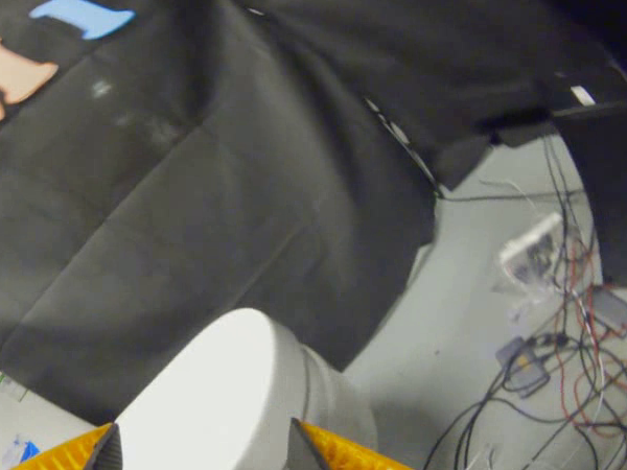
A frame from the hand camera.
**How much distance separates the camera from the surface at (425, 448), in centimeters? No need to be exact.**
48 centimeters.

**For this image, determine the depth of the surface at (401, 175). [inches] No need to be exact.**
36 inches.

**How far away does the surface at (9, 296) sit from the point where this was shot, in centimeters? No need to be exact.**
50 centimeters.

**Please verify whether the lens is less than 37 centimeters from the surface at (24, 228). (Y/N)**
N.

